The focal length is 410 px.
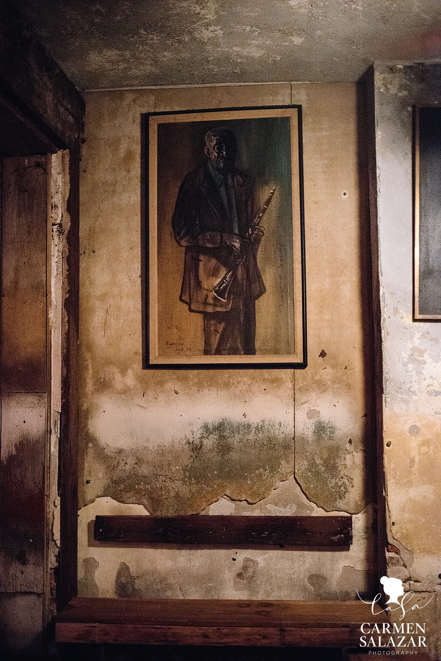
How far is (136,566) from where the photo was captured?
2428 millimetres

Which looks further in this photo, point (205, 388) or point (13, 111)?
point (205, 388)

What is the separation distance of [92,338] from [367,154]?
202 centimetres

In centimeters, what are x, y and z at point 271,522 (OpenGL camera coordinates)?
(29, -110, -237)

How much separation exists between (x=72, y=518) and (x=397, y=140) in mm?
2877

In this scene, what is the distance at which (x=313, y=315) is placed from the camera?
2.49 meters

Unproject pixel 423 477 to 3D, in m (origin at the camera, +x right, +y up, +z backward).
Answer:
(1.10, -0.80, -2.24)

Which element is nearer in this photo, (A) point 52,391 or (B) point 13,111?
(B) point 13,111

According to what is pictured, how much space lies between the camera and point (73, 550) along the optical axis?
2.41 metres

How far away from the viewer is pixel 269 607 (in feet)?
7.44

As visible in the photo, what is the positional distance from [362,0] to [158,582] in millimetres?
3252

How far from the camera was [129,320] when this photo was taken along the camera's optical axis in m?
2.55

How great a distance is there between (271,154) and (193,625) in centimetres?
265

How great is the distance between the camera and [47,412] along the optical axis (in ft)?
7.71

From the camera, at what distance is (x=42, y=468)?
2.33 m

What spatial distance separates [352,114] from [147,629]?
3118mm

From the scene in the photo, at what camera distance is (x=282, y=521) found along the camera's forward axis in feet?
7.75

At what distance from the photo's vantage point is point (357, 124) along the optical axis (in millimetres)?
2512

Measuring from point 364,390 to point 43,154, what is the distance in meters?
2.36

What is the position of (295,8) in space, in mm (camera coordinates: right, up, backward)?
(365, 1569, -2012)
